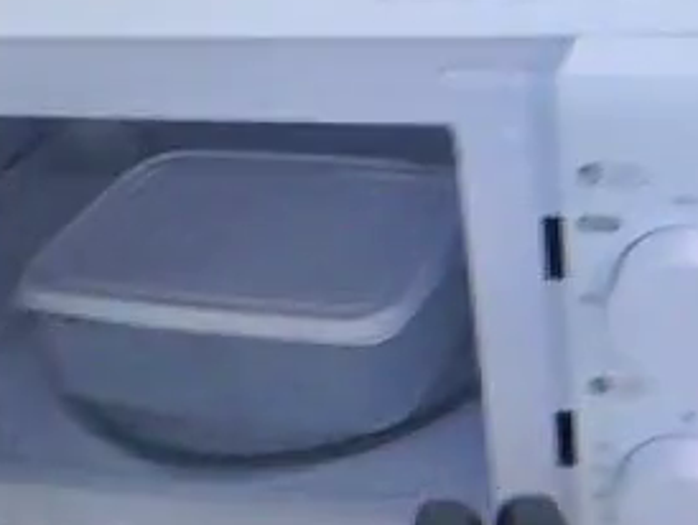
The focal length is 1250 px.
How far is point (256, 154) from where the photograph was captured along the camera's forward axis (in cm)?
66.5

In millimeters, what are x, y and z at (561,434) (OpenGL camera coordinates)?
(76, -62, -444)

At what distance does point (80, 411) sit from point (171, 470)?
0.219 ft

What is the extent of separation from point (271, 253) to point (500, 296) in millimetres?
174

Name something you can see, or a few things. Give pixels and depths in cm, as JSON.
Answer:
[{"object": "container", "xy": [243, 291], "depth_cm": 54.6}]

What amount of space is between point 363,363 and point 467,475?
0.064m

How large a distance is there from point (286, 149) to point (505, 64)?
0.307 meters

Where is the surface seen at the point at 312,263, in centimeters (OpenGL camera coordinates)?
(-1.6, -0.1, -55.6)

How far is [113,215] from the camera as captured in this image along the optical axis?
2.064ft

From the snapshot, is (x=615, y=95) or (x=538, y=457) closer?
(x=615, y=95)

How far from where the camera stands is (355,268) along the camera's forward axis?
54.5 cm

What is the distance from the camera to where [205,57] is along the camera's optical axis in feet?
1.347

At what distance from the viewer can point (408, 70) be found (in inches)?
15.21

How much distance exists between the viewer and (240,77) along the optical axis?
41.0cm

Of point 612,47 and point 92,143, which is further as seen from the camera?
point 92,143

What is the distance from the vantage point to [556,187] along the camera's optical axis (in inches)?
14.25

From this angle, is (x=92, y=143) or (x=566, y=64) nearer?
(x=566, y=64)

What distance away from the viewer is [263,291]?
1.775 feet
